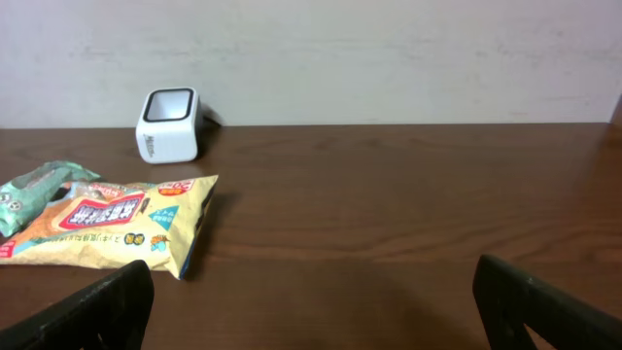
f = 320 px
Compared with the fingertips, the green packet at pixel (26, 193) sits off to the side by 32.8 centimeters left.
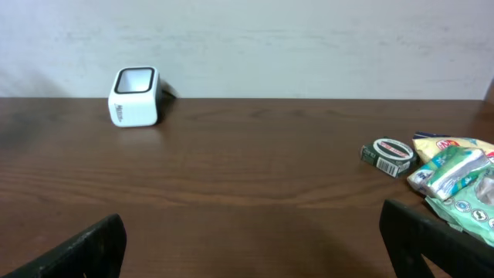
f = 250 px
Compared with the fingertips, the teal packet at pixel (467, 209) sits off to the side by 24.2 centimeters right.
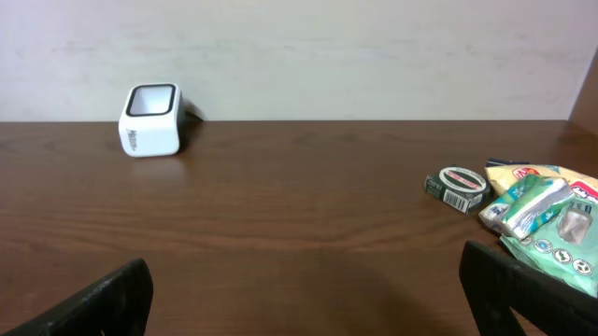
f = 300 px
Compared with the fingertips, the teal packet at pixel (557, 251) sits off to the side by 23.8 centimeters right.
